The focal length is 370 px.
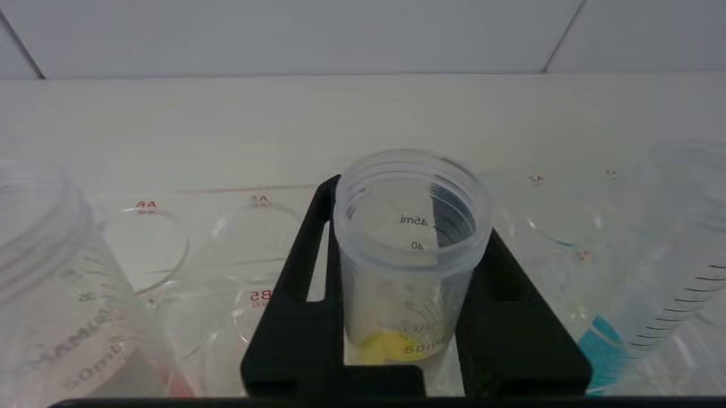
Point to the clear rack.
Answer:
[256, 238]

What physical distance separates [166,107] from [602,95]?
393 millimetres

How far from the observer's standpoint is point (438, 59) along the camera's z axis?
34.6cm

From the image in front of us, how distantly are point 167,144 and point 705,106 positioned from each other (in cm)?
48.4

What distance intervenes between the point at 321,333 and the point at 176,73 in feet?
1.08

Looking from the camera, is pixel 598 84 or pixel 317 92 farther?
pixel 598 84

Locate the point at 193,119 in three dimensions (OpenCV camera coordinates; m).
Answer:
(-0.132, -0.065, 0.288)

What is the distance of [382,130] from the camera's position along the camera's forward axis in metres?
0.29

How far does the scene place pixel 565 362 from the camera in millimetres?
66

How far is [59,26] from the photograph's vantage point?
28.6cm

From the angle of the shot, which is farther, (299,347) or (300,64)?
(300,64)

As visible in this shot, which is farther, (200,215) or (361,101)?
(361,101)

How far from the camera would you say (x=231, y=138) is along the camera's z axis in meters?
0.28

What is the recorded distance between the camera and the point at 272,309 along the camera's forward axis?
0.08m

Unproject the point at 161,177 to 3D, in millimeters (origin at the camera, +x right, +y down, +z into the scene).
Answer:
(-136, -16, 250)

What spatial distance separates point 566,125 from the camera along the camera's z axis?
314mm

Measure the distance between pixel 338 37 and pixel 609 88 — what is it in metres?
0.27

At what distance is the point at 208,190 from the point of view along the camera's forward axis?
0.25 m
